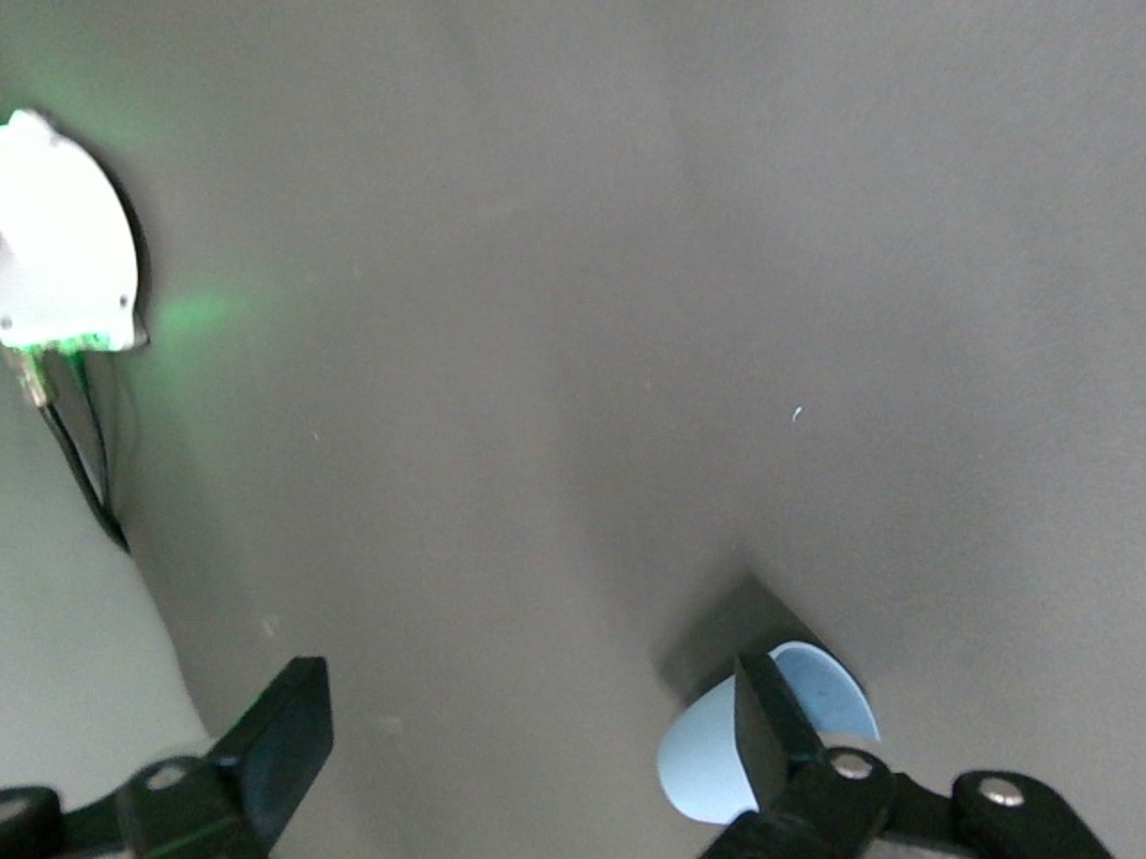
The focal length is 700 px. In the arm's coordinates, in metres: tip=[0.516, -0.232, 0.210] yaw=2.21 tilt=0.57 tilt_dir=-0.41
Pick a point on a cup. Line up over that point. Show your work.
Cup: at (701, 756)
Spot straight below the gripper: (766, 425)
Offset right in the image ≈ -0.008 m
Offset up in the image ≈ -0.163 m
Image right, in the arm's axes = (cos(yaw), sin(yaw)) = (cos(2.21), sin(2.21)) = (-0.597, 0.803)
Image up, in the arm's axes = (-sin(yaw), cos(yaw)) = (-0.803, -0.597)
Move = offset right × image right + offset up × image up = -0.008 × (-0.597, 0.803) + (-0.163) × (-0.803, -0.597) = (0.136, 0.091) m
Target = tip + move = (0.516, -0.232) + (0.136, 0.091) = (0.652, -0.141) m
Distance to move = √(0.136² + 0.091²) = 0.164 m
Lined up before moving (within 0.02 m)? 0.164 ≥ 0.02, so no
